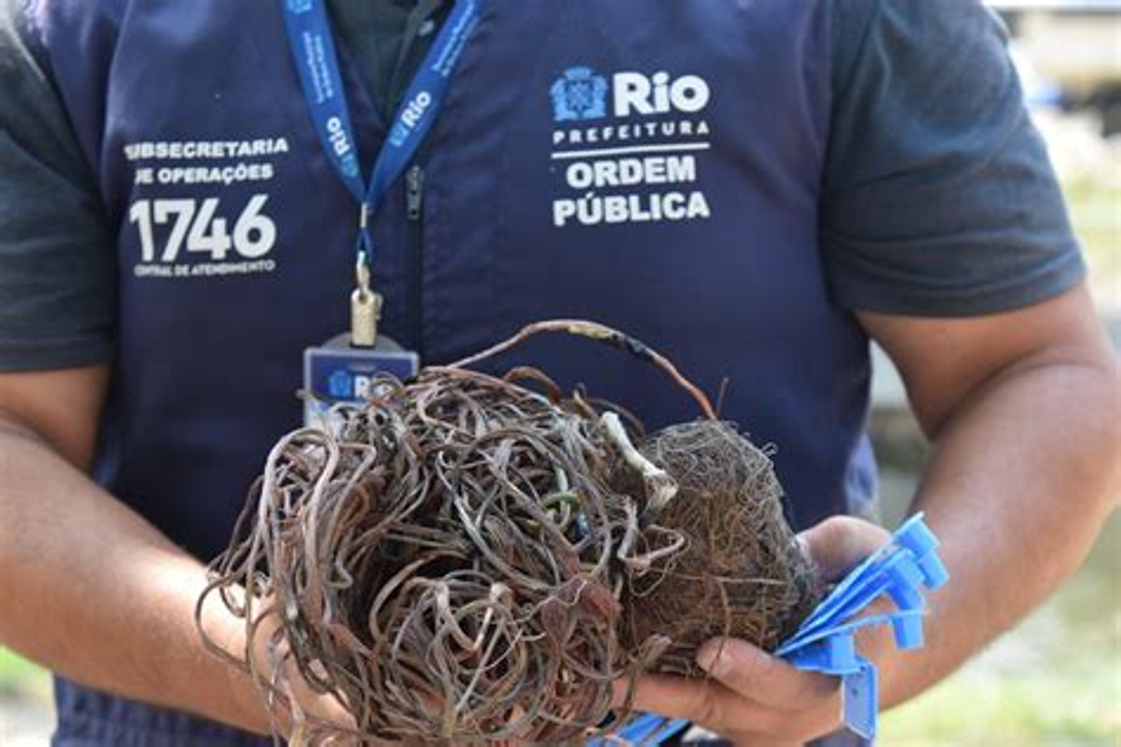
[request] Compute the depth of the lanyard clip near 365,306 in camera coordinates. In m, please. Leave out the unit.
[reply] 1.53
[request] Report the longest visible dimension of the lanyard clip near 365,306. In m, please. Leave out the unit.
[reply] 0.07
